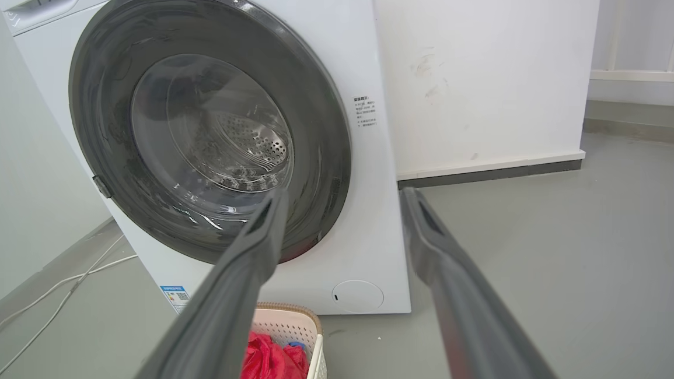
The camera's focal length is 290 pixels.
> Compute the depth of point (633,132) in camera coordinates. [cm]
111.5 centimetres
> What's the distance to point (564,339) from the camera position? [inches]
21.8 inches
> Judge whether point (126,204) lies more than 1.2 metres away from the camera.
no
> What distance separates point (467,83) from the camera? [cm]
92.7 centimetres
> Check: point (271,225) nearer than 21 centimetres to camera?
yes
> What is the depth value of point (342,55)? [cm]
39.4 centimetres
